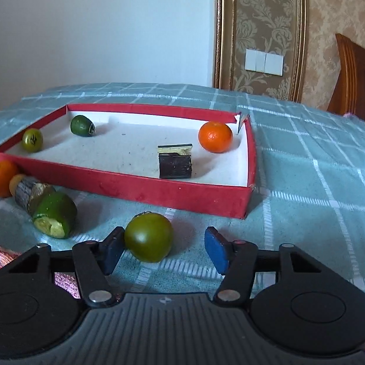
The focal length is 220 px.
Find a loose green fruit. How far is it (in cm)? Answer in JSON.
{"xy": [149, 236], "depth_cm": 13.9}
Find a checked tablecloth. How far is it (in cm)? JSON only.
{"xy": [314, 195], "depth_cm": 20.9}
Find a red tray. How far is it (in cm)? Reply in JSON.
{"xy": [167, 193], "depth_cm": 18.3}
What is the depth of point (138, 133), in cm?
32.3
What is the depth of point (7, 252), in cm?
12.5
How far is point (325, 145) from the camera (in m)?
0.320
